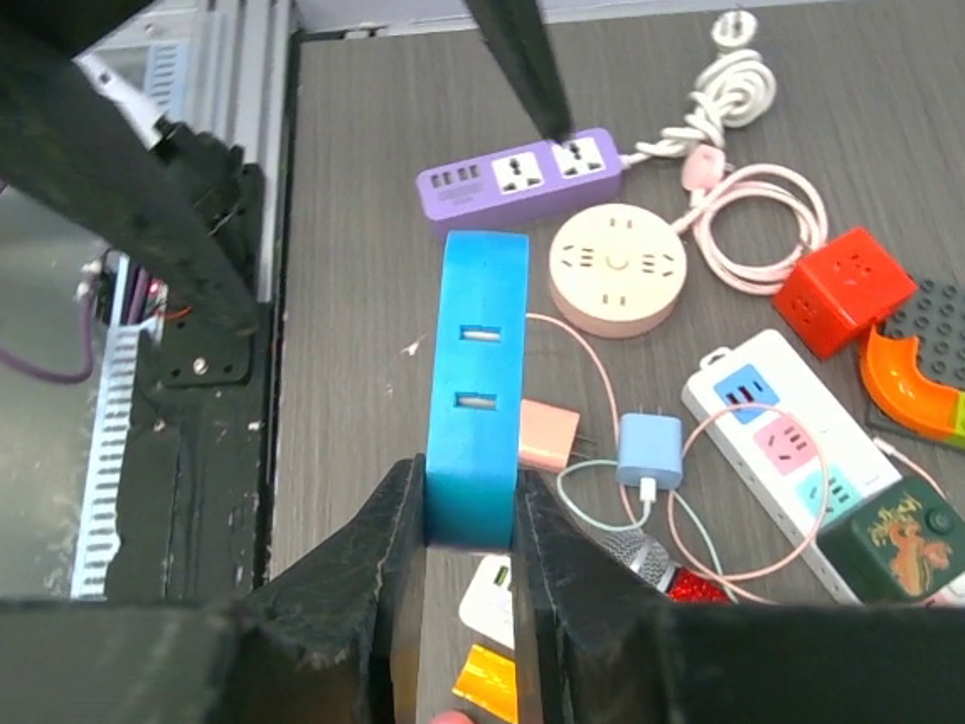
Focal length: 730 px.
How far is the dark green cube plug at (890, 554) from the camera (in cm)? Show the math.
Physical size ≈ 7.0 cm
Opposite edges: (849, 584), (952, 510)
Size in pixels = sqrt((952 - 849)^2 + (584 - 510)^2) = 127 px
Distance from the camera = focal length * physical size / size in pixels = 730 * 7.0 / 127 = 40.2 cm
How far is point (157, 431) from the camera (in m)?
0.54
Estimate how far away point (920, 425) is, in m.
0.49
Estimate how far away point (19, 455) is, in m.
0.54
